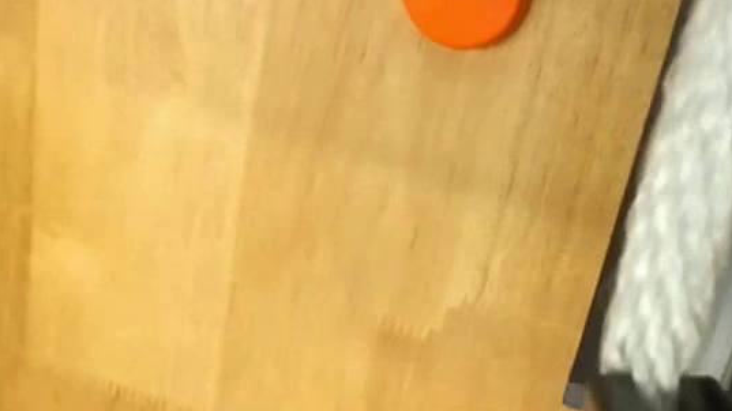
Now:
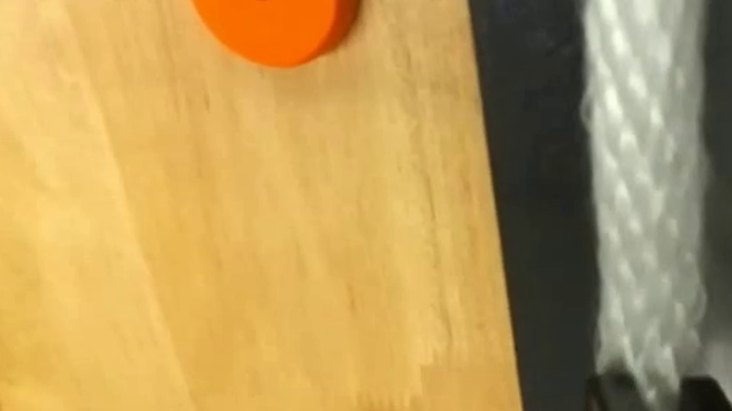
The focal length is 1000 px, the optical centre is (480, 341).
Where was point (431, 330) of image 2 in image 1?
[468, 280]
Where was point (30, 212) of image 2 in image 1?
[156, 96]
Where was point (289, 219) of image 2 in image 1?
[389, 163]
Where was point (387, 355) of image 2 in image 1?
[423, 292]
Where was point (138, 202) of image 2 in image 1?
[262, 114]
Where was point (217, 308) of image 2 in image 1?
[291, 218]
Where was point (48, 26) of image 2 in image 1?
out of view
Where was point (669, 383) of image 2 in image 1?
moved
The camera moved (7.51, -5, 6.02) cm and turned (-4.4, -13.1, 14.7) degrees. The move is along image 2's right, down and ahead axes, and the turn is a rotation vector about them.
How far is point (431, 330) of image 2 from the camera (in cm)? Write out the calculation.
In image 1: (468, 280)
Lens distortion: small
Corrected for the turn = (468, 280) rotated by (4.4, 13.1, -14.7) degrees = (673, 176)
Shift in x = 673 - 431 = 242 px
Pixels from centre = 673 - 480 = 193 px
Depth = (focal length · move right - pixels from centre · move ahead) / shift = (1000 · 7.51 - 193 · 6.02) / 242 = (7510 - 1161.86) / 242 = 6348.14 / 242 = 26.2 cm
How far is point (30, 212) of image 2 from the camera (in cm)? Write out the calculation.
In image 1: (156, 96)
Lens distortion: small
Corrected for the turn = (156, 96) rotated by (4.4, 13.1, -14.7) degrees = (331, 88)
Shift in x = 331 - 30 = 301 px
Pixels from centre = 331 - 480 = -149 px
Depth = (focal length · move right - pixels from centre · move ahead) / shift = (1000 · 7.51 - (-149) · 6.02) / 301 = (7510 - (-896.98)) / 301 = 8406.98 / 301 = 27.9 cm
